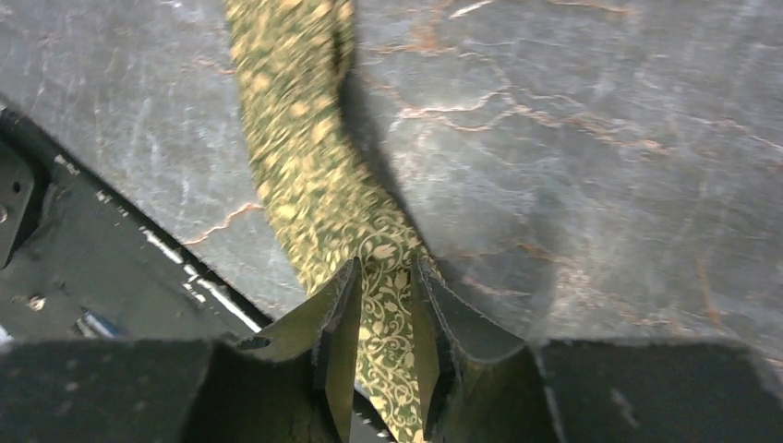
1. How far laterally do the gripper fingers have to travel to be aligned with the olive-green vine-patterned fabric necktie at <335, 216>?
Something like 0.8 inches to the left.
